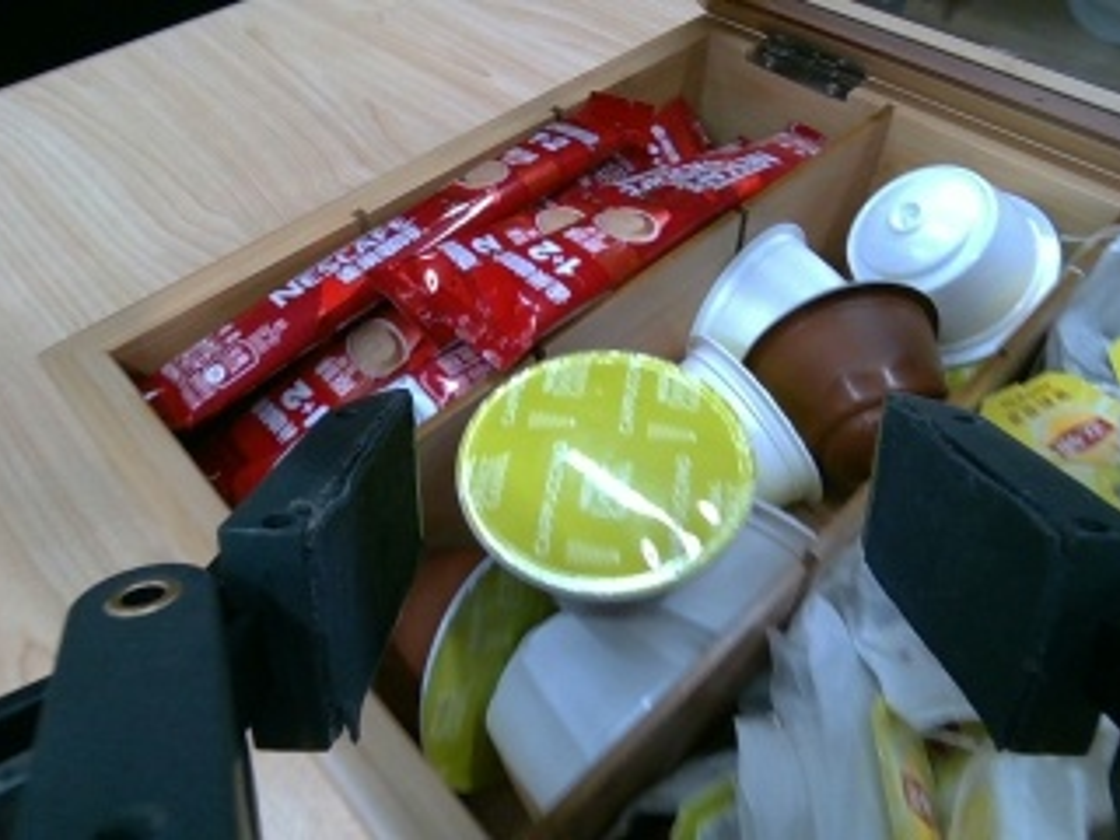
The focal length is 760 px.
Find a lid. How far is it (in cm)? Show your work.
Pixel: (603, 456)
Edge pixels: (460, 474), (754, 474)
Size in pixels = 754 - 460 = 294 px
True size ~ 5.2 cm
Distance from the camera = focal length * true size / size in pixels = 760 * 5.2 / 294 = 13.4 cm
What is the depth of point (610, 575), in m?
0.123
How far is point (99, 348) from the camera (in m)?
0.169
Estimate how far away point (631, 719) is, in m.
0.125
